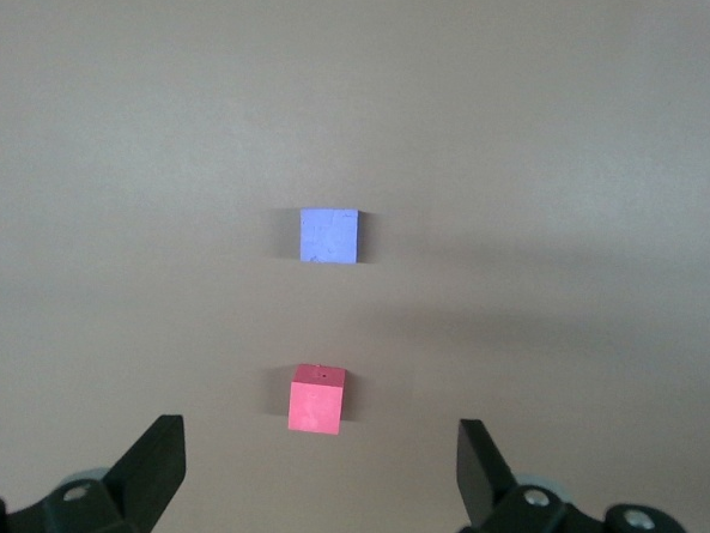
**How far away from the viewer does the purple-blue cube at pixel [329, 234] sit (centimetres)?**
50.7 centimetres

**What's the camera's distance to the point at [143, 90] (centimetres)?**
54.6 centimetres

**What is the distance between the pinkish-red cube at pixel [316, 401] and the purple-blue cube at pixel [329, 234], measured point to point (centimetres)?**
19.4 centimetres

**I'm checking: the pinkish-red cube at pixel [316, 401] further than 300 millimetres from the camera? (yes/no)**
yes

